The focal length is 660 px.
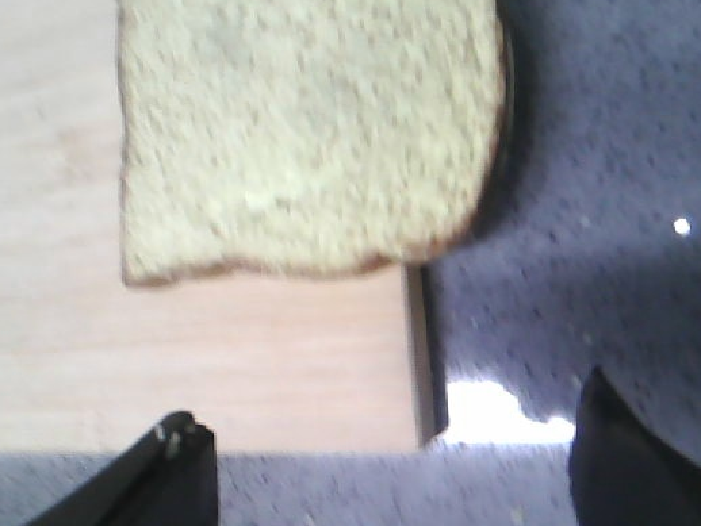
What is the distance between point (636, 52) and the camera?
21.0 centimetres

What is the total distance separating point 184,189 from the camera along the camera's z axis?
0.241 metres

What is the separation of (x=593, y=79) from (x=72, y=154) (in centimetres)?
20.9

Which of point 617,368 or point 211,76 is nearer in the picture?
point 617,368

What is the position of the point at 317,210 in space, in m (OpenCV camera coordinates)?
(-0.011, -0.017, 0.217)

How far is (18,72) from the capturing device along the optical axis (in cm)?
30.2

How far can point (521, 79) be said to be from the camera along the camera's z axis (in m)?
0.225

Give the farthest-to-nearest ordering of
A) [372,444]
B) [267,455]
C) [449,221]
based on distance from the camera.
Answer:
1. [267,455]
2. [372,444]
3. [449,221]

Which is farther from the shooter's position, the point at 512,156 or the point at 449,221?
the point at 512,156

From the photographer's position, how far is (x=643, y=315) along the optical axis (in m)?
0.205

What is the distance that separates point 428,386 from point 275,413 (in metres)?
0.057

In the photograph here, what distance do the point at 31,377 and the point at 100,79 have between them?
5.13 inches

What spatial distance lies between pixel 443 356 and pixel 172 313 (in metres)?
0.107

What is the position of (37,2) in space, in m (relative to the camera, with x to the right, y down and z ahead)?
(-0.136, -0.113, 0.299)

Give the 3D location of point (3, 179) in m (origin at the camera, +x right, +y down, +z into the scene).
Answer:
(-0.153, -0.037, 0.304)

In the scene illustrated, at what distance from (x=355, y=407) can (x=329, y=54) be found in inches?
4.63

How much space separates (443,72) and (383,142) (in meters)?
0.027

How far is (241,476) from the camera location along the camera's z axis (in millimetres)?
266

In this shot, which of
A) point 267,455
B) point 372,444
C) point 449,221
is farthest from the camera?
point 267,455

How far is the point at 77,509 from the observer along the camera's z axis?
0.083 m

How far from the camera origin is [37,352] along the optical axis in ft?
0.957

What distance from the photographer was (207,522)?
0.367 ft

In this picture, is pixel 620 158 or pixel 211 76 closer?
pixel 620 158
